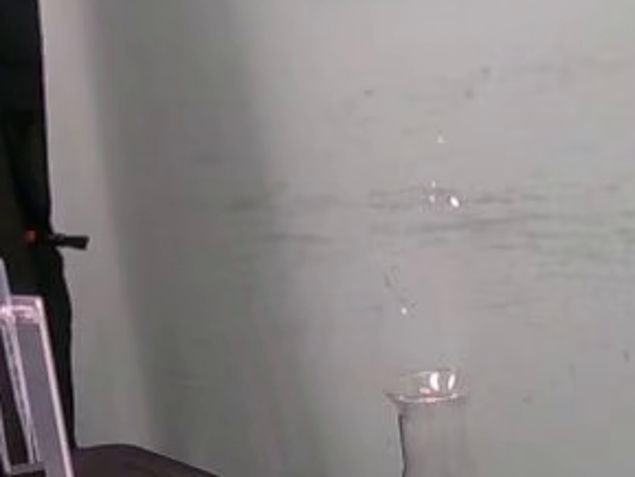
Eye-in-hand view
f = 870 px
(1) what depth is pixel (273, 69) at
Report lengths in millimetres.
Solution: About 1009 mm from the camera.
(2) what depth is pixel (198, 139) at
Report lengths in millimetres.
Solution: About 1144 mm from the camera.
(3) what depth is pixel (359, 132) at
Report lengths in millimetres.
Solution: About 925 mm from the camera.
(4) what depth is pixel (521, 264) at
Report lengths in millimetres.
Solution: About 805 mm from the camera.
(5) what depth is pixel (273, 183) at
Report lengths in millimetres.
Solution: About 1046 mm from the camera.
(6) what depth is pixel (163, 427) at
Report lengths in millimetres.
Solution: About 1356 mm from the camera.
